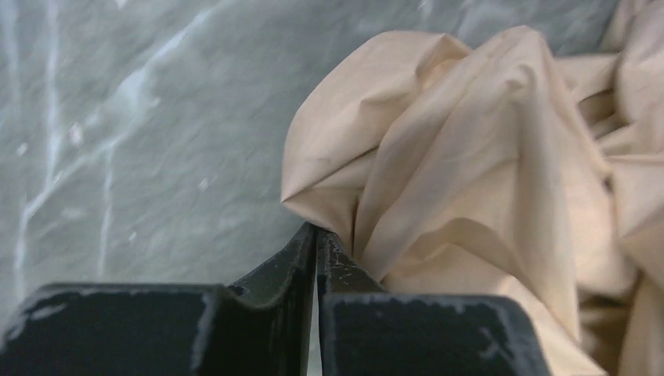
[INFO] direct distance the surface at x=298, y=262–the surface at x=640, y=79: 0.137 metres
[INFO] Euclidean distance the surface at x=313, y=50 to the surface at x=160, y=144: 0.070 metres
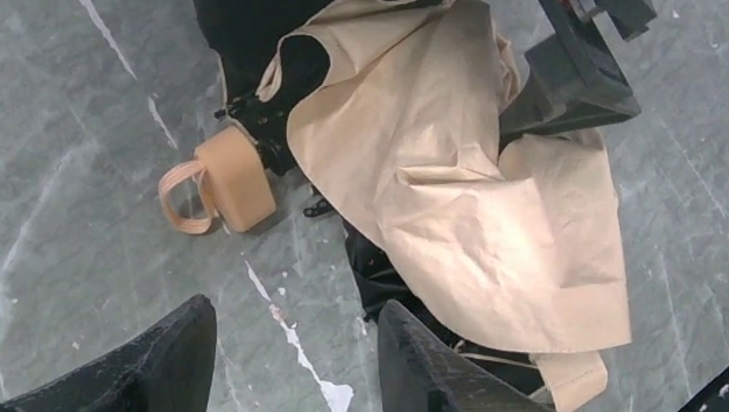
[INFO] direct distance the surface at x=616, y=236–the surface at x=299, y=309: 0.157 metres
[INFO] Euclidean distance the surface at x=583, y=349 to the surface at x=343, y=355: 0.130 metres
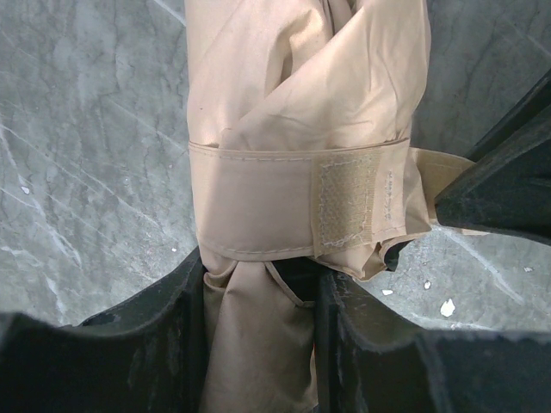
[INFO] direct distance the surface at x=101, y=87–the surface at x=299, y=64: 0.099 metres
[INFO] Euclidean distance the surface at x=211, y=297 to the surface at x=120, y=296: 0.088 metres
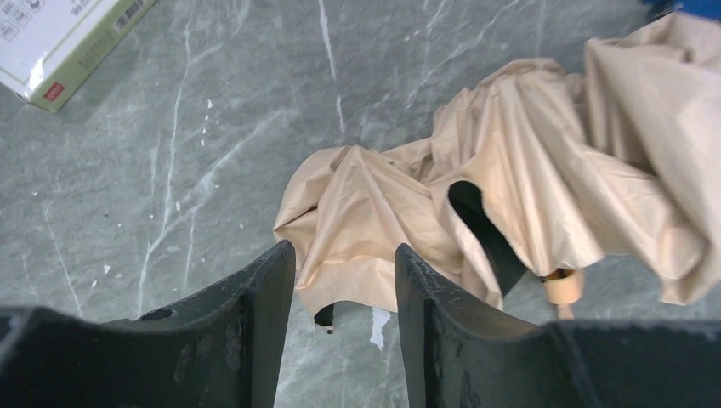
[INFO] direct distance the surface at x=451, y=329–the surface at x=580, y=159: 0.199 metres
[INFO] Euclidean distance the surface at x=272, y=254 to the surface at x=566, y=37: 0.366 metres
